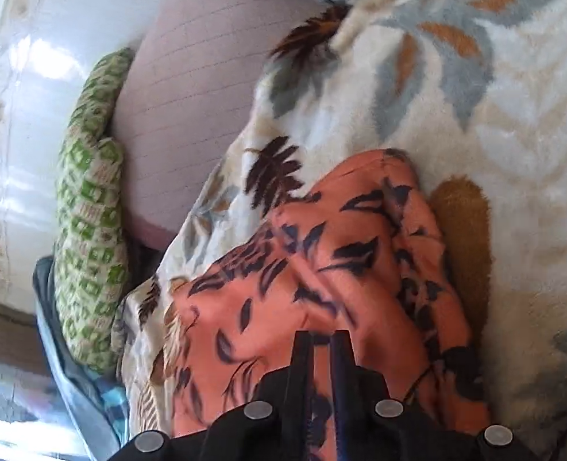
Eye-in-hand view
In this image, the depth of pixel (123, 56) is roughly 63.0 centimetres.
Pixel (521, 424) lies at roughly 9.4 centimetres from the camera.
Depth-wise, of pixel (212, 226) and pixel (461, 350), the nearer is pixel (461, 350).
